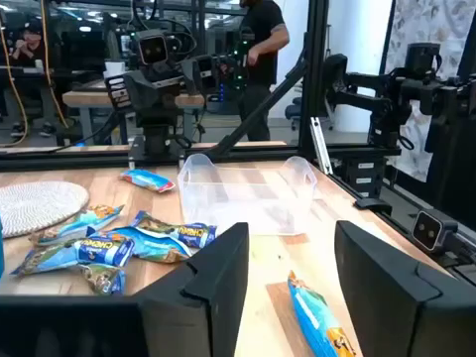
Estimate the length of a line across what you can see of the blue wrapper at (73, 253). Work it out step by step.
Real size ≈ 12.2 cm
Endpoints: (25, 258), (132, 249)
Apparent size = √((132 - 25)² + (258 - 249)²) = 107 px
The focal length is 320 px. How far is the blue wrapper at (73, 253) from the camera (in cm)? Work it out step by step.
Depth = focal length · real size / apparent size = 320 · 12.2 / 107 = 36.5 cm
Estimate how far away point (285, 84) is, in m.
0.743
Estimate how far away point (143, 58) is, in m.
0.537
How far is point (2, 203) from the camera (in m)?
0.503
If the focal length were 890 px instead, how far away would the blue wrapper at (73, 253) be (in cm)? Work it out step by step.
Depth = focal length · real size / apparent size = 890 · 12.2 / 107 = 101.5 cm
